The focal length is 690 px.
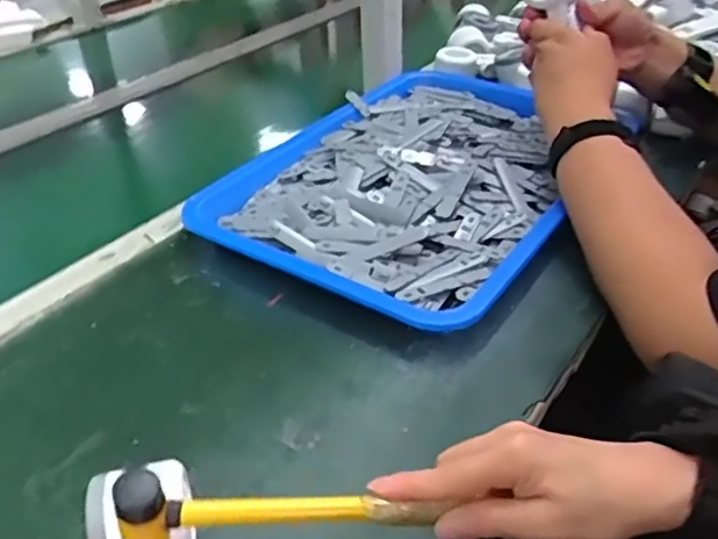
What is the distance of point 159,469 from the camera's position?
418 mm

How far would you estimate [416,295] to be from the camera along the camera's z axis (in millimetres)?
571

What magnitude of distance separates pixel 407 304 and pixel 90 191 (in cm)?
92.8

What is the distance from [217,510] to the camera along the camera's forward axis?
35.7 centimetres

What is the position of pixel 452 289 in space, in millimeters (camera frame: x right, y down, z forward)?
(79, 17, 583)

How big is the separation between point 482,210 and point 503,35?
0.52 m

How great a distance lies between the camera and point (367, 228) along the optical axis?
637 mm

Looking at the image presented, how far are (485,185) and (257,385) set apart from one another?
315mm

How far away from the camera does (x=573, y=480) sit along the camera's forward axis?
346 mm

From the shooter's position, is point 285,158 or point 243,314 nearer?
point 243,314

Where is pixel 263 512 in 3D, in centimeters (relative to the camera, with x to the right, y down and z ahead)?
(-5.0, 12.8, 36.1)

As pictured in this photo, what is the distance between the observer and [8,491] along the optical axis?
1.519 feet

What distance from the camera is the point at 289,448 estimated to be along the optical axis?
486 millimetres

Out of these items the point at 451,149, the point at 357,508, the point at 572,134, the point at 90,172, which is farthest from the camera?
the point at 90,172

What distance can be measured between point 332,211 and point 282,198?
0.250 feet

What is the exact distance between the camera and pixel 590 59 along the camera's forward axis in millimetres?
700

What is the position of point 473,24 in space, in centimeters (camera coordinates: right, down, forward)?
(17.7, -37.9, 106.8)

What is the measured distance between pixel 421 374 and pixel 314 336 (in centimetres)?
9.7

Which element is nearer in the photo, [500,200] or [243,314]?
[243,314]

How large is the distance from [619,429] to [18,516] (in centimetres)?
46.2

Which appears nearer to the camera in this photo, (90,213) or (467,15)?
(467,15)

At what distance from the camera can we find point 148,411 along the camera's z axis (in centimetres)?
52.2

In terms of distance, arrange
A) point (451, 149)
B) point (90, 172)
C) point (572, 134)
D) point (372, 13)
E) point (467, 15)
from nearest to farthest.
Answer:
point (572, 134) → point (451, 149) → point (372, 13) → point (467, 15) → point (90, 172)
